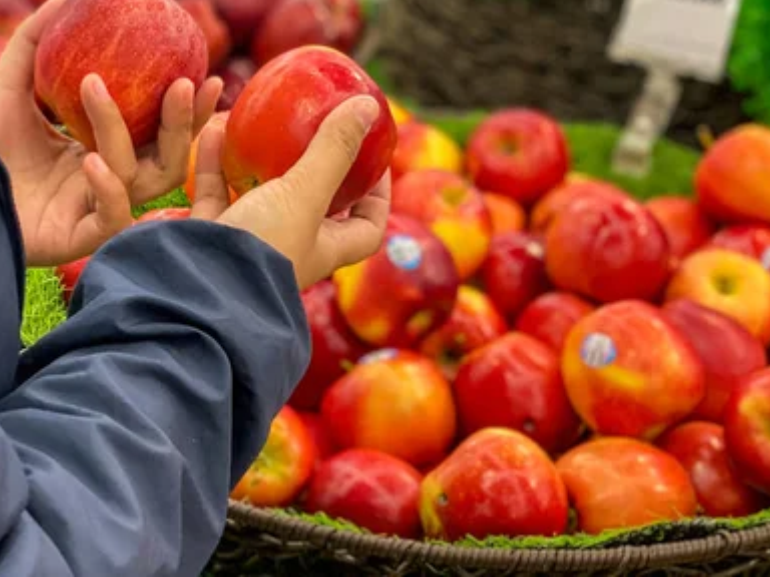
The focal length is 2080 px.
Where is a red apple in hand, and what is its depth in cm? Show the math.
Location: (119, 55)
Edges: (37, 89), (195, 23)
Size in pixels = sqrt((195 - 37)**2 + (89 - 23)**2) = 171 px
True size ~ 8.4 cm
Distance = focal length * true size / size in pixels = 2080 * 8.4 / 171 = 102.2 cm
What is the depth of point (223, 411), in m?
0.874
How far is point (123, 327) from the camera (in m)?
0.877
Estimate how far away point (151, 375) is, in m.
0.870
